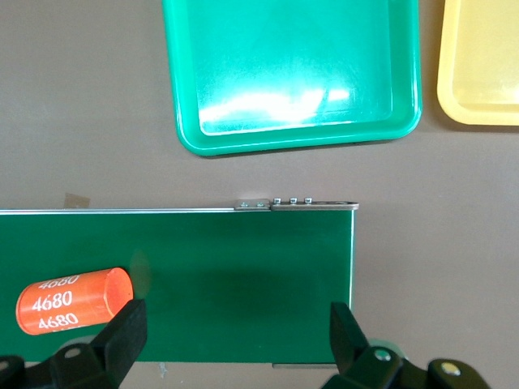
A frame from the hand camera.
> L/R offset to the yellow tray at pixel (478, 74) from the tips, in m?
right 0.243 m
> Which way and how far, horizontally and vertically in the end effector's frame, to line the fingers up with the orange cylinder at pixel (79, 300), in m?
left 0.143 m / down 0.041 m
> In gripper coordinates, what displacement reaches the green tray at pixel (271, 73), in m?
right 0.023 m / up 0.171 m / forward 0.196 m
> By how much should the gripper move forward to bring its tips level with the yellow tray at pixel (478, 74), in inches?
7.3 in
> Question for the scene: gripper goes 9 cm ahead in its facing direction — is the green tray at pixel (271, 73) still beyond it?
yes
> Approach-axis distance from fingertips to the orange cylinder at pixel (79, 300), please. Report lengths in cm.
9.9 cm
